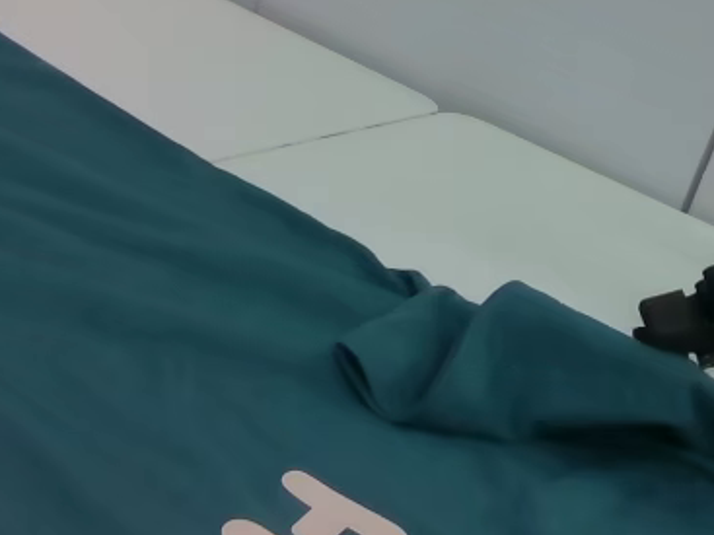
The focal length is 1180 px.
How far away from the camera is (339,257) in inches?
21.70

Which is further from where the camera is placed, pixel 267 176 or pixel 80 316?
pixel 267 176

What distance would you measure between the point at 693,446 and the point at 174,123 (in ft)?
1.129

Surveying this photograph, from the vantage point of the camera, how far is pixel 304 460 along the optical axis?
1.316ft

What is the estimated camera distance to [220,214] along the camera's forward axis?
55.6 centimetres

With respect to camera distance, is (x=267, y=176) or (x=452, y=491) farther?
(x=267, y=176)

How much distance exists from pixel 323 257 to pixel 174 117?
0.173 metres

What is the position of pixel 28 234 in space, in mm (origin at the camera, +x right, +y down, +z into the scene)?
(-131, -14, 489)

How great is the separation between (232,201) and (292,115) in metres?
0.183

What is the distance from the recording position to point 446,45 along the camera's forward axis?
2.880 ft

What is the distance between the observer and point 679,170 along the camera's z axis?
0.814 meters

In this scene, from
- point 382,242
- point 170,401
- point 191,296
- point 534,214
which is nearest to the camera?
point 170,401

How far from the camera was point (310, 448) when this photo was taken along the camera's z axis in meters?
0.408

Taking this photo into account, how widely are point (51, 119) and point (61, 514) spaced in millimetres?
305

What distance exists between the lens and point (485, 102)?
0.872m

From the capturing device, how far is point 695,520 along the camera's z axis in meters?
0.431

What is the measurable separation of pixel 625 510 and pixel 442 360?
8.9 centimetres

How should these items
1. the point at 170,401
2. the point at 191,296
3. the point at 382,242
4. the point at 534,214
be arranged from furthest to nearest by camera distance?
1. the point at 534,214
2. the point at 382,242
3. the point at 191,296
4. the point at 170,401

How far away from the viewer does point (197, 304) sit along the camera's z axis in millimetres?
474

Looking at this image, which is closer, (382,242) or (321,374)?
(321,374)

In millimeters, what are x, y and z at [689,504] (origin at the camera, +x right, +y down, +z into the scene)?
(123, 88, 437)

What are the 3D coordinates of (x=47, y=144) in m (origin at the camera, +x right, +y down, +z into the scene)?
(-0.146, -0.058, 0.572)

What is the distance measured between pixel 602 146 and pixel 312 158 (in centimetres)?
25.4
